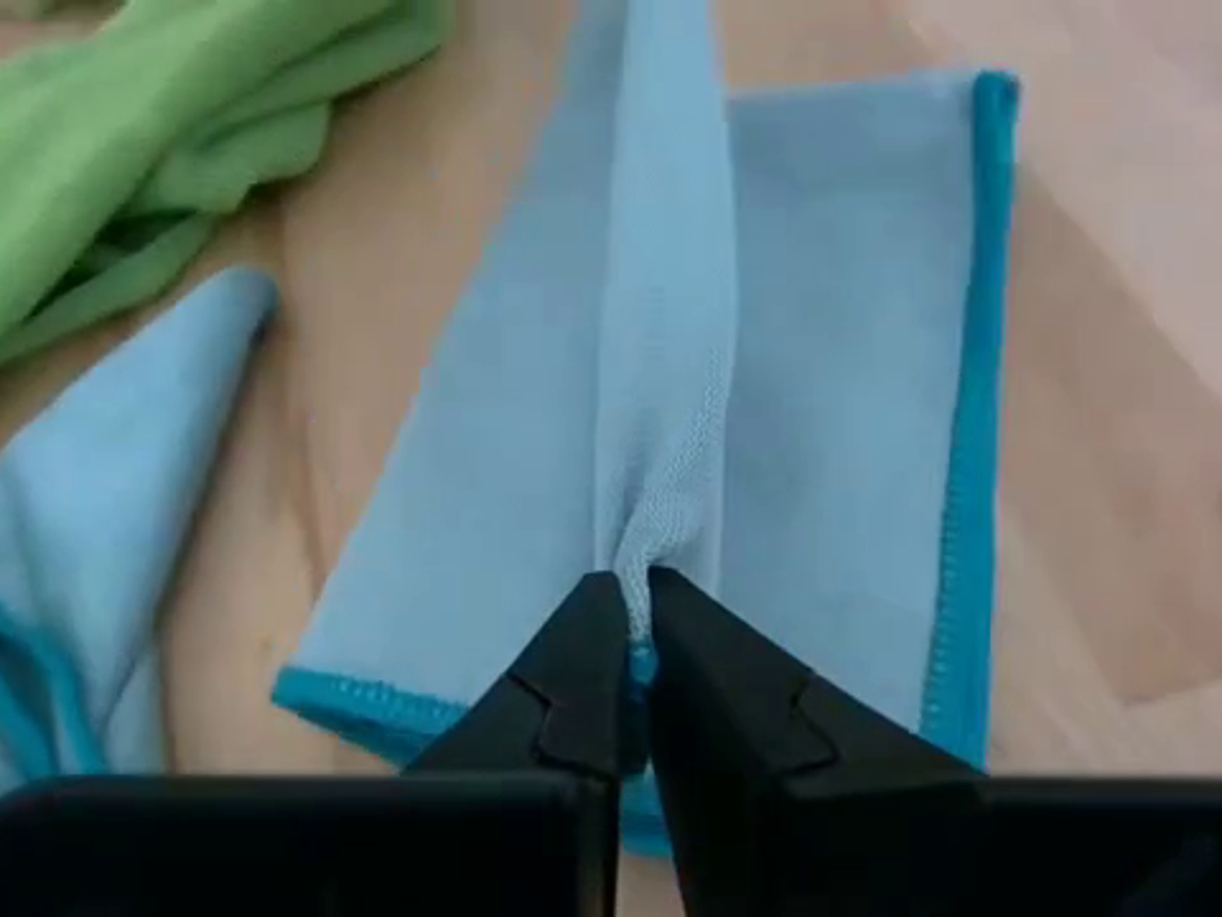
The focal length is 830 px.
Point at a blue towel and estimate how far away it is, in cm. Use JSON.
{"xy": [759, 227], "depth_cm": 18.7}
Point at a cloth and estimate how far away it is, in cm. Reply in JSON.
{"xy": [24, 212], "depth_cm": 20.7}
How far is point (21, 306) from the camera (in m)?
0.212
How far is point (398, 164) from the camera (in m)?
0.229
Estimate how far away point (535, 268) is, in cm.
19.2
